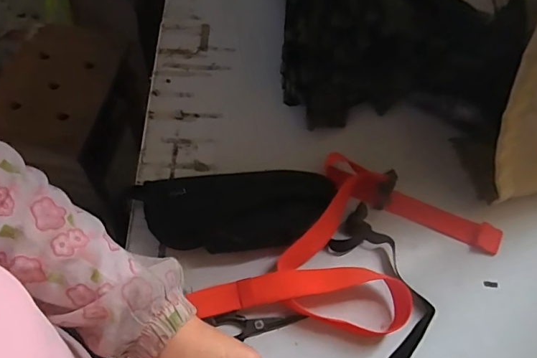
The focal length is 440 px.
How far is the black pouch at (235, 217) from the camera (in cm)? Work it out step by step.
Edge pixels: (143, 209), (335, 194)
True size ≈ 27.8 cm
Size in pixels = √((335 − 143)² + (209 − 194)²) = 193 px
Distance = focal length × true size / size in pixels = 440 × 27.8 / 193 = 63.4 cm
